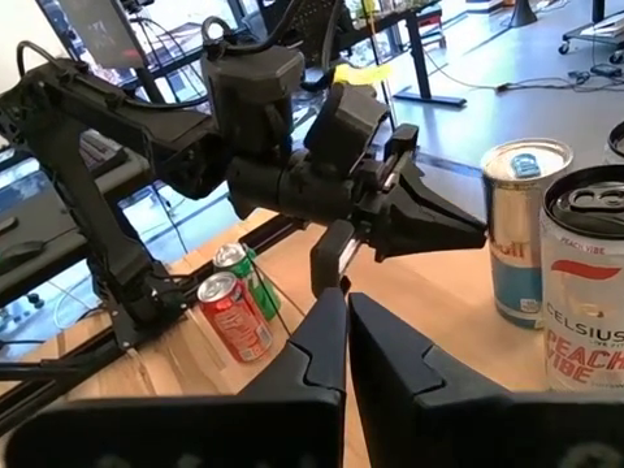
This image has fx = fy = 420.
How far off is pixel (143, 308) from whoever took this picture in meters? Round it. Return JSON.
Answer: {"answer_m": 0.69}
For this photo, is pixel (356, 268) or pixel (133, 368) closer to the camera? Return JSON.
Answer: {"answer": "pixel (356, 268)"}
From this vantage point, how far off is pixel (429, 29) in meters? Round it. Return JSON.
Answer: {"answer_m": 3.95}
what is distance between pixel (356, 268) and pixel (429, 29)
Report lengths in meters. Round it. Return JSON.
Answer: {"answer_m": 4.16}
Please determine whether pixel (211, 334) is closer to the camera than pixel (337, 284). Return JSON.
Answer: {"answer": false}
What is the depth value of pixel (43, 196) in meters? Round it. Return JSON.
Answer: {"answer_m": 1.33}
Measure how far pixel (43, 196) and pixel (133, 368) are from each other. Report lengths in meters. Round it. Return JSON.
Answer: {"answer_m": 0.94}
